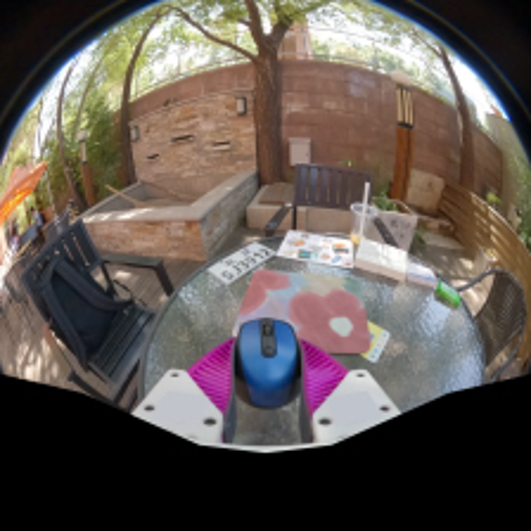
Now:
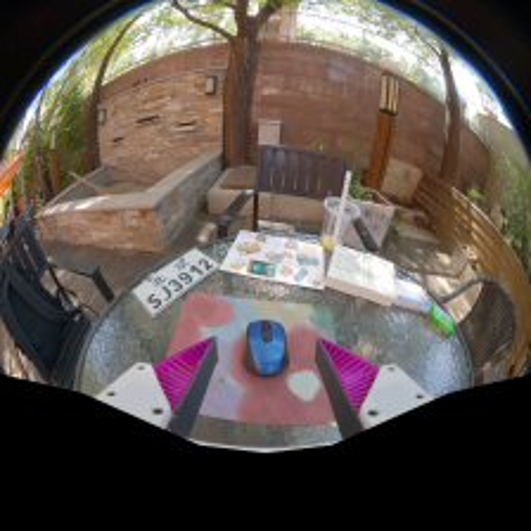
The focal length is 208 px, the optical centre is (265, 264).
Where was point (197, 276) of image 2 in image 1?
[260, 259]
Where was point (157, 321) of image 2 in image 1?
[231, 288]
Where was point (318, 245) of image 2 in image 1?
[348, 240]
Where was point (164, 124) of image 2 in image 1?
[199, 143]
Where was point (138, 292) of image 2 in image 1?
[213, 270]
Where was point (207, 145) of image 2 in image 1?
[242, 164]
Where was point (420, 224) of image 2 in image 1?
[445, 232]
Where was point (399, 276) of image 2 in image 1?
[410, 260]
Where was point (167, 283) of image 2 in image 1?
[236, 263]
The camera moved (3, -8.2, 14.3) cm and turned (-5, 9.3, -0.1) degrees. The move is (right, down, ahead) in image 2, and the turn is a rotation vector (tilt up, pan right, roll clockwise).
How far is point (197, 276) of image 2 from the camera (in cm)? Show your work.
In image 1: (260, 259)
Lens distortion: small
With the camera's turn undone = (260, 259) rotated by (5, -9.3, 0.1) degrees = (226, 240)
Parallax in y = 240 - 276 = -36 px
Pixels from centre = 240 - 264 = -24 px
Depth = (focal length * move down - pixels from centre * move ahead) / parallax = (208 * (-8.2) - (-24) * 14.3) / (-36) = (-1705.6 - (-343.2)) / (-36) = -1362.4 / (-36) = 37.8 cm
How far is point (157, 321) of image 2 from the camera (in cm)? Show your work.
In image 1: (231, 288)
Lens distortion: too large to triangulate
Estimated depth ≈ 30.5 cm
